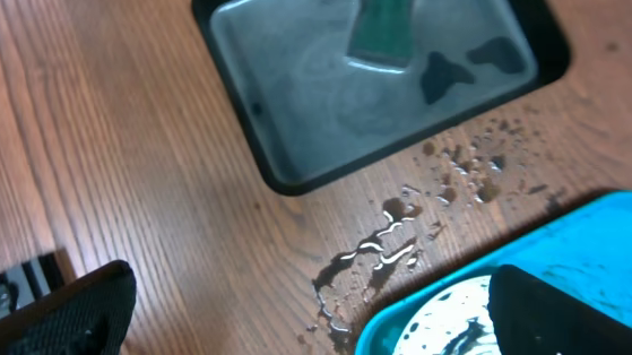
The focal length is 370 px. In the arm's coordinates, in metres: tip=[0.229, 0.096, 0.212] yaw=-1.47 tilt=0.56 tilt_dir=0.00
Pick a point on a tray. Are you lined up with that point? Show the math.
Tray: at (598, 252)
Where the gripper would land: (293, 218)
Gap right in the image ≈ 0.266 m
Gap up in the image ≈ -0.027 m
Image right, in the arm's axes = (cos(yaw), sin(yaw)) = (cos(-1.47), sin(-1.47)) = (0.101, -0.995)
Image up, in the arm's axes = (-sin(yaw), cos(yaw)) = (0.995, 0.101)
Move = gap right × image right + gap up × image up = 0.266 × (0.101, -0.995) + (-0.027) × (0.995, 0.101) = (0.000, -0.267) m
Goal = tip + move = (0.229, 0.096) + (0.000, -0.267) = (0.229, -0.171) m
Distance to move = √(0.000² + (-0.267)²) = 0.267 m
Lined up (within 0.02 m)? 0.267 ≥ 0.02, so no
